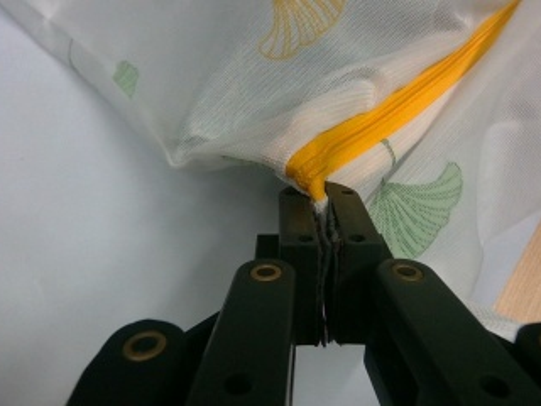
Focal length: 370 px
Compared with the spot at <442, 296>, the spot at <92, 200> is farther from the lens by 5.0 inches.
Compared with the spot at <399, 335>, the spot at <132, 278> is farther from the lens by 4.5 inches.
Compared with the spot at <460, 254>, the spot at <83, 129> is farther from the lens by 1.3 inches.
